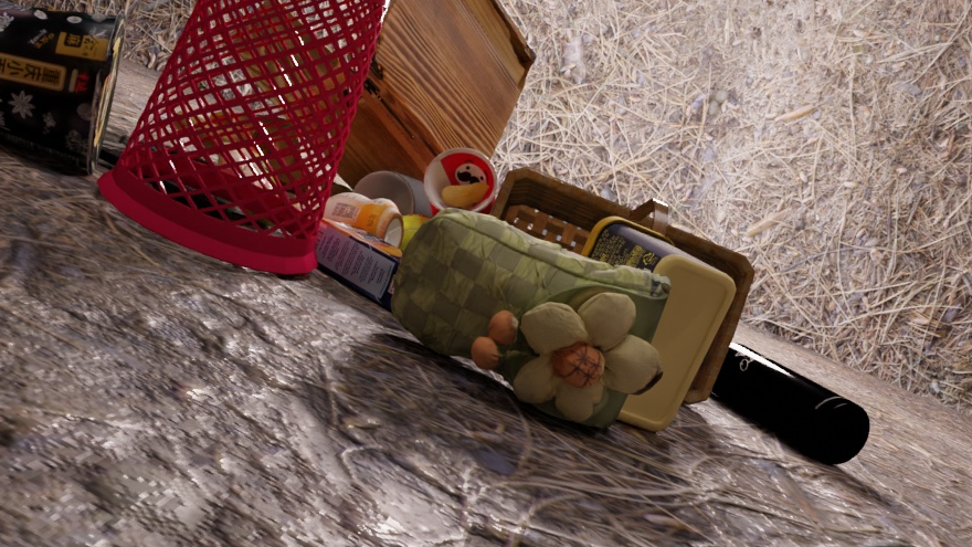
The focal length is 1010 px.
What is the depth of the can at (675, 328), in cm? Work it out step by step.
Edges: (699, 259), (618, 419)
True span ≈ 13.6 cm
Span in the image = √((699 − 618)² + (419 − 259)²) = 179 px
Distance from the camera = focal length × true span ÷ span in the image = 1010 × 13.6 ÷ 179 = 76.7 cm
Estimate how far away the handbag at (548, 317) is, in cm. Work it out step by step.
Edges: (393, 280), (663, 374)
True span ≈ 18.9 cm
Span in the image = √((663 − 393)² + (374 − 280)²) = 286 px
Distance from the camera = focal length × true span ÷ span in the image = 1010 × 18.9 ÷ 286 = 66.7 cm
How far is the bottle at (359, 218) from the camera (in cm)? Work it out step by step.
Edges: (326, 202), (405, 232)
True span ≈ 7.9 cm
Span in the image = √((405 − 326)² + (232 − 202)²) = 85 px
Distance from the camera = focal length × true span ÷ span in the image = 1010 × 7.9 ÷ 85 = 93.9 cm
